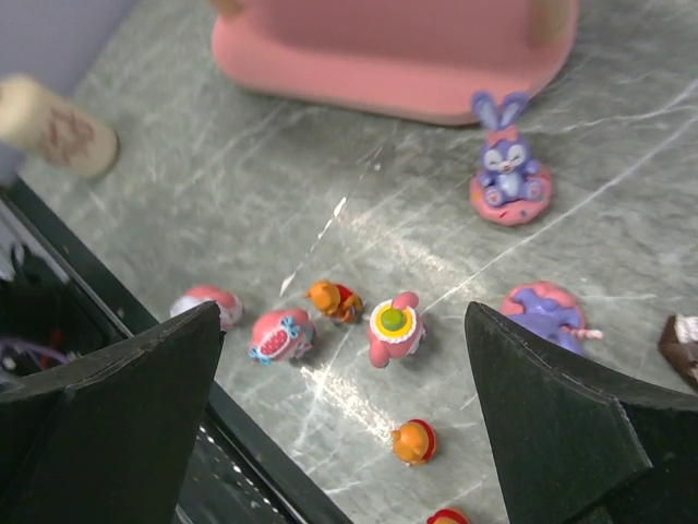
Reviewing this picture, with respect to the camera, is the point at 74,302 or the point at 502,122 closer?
the point at 502,122

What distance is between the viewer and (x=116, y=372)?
0.086 m

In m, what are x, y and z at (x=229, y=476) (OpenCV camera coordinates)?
(-0.112, 0.190, 0.373)

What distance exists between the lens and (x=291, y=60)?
0.451m

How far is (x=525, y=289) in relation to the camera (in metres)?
0.309

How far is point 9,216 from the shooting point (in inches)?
23.69

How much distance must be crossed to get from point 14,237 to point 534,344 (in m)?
0.703

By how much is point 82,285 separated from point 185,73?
11.63 inches

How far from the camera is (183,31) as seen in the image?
578 mm

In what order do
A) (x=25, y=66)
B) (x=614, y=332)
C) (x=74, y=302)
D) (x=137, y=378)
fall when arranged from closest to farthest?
(x=137, y=378), (x=614, y=332), (x=74, y=302), (x=25, y=66)

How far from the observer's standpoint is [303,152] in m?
0.445

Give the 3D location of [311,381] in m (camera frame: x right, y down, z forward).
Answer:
(-0.040, 0.105, 0.372)

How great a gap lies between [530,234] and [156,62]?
53.9 cm

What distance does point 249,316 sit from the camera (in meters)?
0.413

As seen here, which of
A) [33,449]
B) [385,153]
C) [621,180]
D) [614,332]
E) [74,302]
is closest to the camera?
[33,449]

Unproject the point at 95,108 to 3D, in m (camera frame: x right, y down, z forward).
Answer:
(-0.373, -0.215, 0.603)

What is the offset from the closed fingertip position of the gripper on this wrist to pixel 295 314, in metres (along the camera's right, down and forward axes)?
(-0.045, 0.026, 0.195)

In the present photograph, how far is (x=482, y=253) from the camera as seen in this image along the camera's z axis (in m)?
0.350

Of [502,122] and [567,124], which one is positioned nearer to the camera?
[502,122]

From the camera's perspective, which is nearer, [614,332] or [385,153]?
[614,332]

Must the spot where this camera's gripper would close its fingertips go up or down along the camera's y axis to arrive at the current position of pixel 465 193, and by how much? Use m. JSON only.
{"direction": "up", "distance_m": 0.075}

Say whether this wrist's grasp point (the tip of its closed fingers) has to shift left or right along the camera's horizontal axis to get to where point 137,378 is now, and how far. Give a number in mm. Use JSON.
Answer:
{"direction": "left", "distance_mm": 43}

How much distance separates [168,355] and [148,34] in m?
0.656

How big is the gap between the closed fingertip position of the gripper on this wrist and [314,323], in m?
0.242

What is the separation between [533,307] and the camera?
0.970 feet

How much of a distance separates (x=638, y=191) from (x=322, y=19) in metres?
0.347

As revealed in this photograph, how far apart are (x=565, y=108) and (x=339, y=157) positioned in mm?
206
